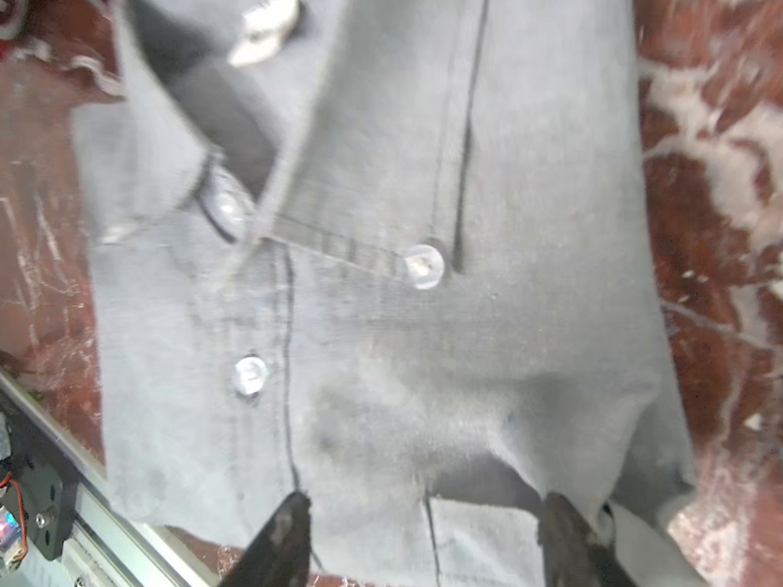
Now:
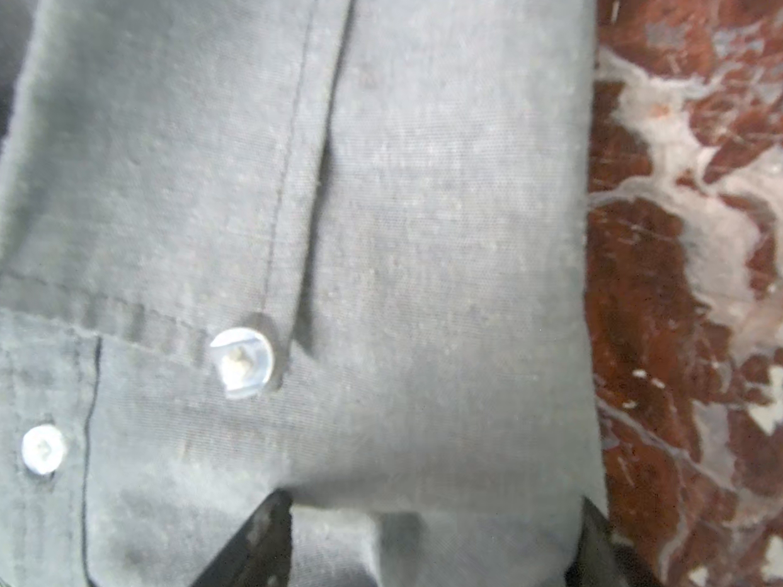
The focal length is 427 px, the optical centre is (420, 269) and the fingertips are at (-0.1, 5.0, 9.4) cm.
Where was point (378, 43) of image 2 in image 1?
[498, 64]
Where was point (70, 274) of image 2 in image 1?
[314, 218]
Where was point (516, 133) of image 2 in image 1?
[594, 103]
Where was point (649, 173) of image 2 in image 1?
[677, 133]
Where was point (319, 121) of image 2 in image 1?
[463, 115]
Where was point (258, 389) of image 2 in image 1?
[435, 284]
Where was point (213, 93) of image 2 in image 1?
[394, 104]
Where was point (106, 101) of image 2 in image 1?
[341, 110]
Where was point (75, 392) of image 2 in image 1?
[274, 329]
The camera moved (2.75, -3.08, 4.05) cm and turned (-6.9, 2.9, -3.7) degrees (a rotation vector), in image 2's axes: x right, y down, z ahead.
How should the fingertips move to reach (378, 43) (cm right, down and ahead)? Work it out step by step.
Same point in image 1: (498, 64)
Lens distortion: small
With the camera's turn undone = (498, 64) rotated by (6.9, -2.9, 3.7) degrees = (496, 4)
Disparity in x = 496 − 378 = 118 px
Pixels from centre = 496 − 420 = 76 px
Depth = (focal length × move right − pixels from centre × move ahead) ÷ disparity = (427 × 2.75 − 76 × 4.05) ÷ 118 = (1174.25 − 307.8) ÷ 118 = 866.45 ÷ 118 = 7.3 cm
Right of the camera ≈ -0.7 cm
Down from the camera ≈ -3.6 cm
From the fingertips = (right, down, depth) − fingertips = (-0.7, -3.6, 7.3) − (-0.1, 5.0, 9.4) = (-0.6, -8.6, -2.1) cm
Would closing now pinch that exact spot? no
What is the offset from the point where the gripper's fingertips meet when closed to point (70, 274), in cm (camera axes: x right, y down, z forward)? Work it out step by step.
Same point in image 1: (314, 218)
Lens distortion: small
With the camera's turn undone = (314, 218) rotated by (6.9, -2.9, 3.7) degrees = (293, 156)
Disparity in x = 293 − 70 = 223 px
Pixels from centre = 293 − 420 = -127 px
Depth = (focal length × move right − pixels from centre × move ahead) ÷ disparity = (427 × 2.75 − (-127) × 4.05) ÷ 223 = (1174.25 − (-514.35)) ÷ 223 = 1688.6 ÷ 223 = 7.6 cm
Right of the camera = (x − centre x) × depth ÷ focal length = (70 − 420) × 7.6 ÷ 427 = -6.2 cm
Down from the camera = (y − centre y) × depth ÷ focal length = (274 − 269) × 7.6 ÷ 427 = 0.1 cm
From the fingertips = (right, down, depth) − fingertips = (-6.2, 0.1, 7.6) − (-0.1, 5.0, 9.4) = (-6.1, -4.9, -1.8) cm
Would closing now pinch that exact spot? no
